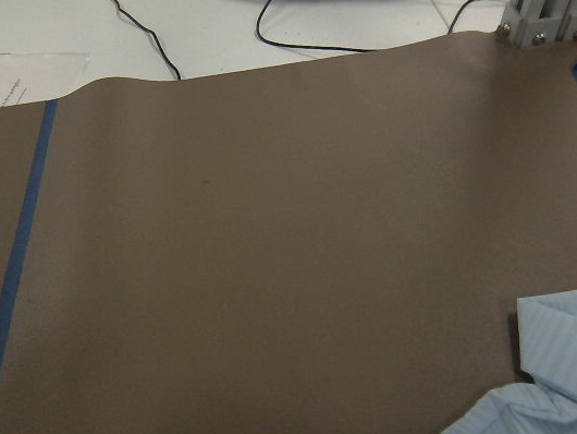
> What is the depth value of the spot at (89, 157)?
The spot at (89, 157) sits about 14.1 inches away.
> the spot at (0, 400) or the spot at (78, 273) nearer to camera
That would be the spot at (0, 400).
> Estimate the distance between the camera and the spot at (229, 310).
It's about 10.8 inches away.
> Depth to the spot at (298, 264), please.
I'd say 11.5 inches.
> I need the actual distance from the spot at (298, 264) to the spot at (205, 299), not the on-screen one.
Somewhere around 2.2 inches.
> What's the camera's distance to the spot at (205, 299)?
I'd say 11.0 inches.
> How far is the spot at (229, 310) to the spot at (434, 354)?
Estimated: 4.3 inches.
